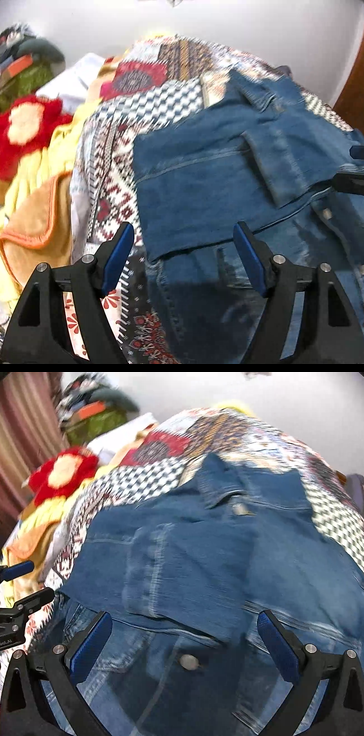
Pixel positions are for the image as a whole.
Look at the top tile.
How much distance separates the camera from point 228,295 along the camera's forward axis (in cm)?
14.1

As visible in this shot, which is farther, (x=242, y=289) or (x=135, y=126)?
(x=135, y=126)

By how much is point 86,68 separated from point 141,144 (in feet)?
2.32

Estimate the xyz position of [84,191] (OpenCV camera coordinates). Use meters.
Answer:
(-0.147, 0.014, 0.230)

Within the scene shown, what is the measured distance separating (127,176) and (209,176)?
0.428ft

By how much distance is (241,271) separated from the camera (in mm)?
149

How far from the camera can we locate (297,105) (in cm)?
27.9

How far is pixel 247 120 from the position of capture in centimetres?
25.7

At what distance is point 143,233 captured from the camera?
20.6 centimetres

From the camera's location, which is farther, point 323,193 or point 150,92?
point 150,92

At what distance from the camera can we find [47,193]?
174 millimetres

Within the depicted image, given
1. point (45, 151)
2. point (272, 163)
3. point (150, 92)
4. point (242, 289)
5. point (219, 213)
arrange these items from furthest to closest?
point (150, 92) > point (45, 151) > point (272, 163) > point (219, 213) > point (242, 289)

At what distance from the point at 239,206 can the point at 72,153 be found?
269mm

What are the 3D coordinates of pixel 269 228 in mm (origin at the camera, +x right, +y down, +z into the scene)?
(101, 55, 178)

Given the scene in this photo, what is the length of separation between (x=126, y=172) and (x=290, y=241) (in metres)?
0.25

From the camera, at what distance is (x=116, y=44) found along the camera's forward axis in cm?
99.9

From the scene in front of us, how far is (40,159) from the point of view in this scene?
0.22 m
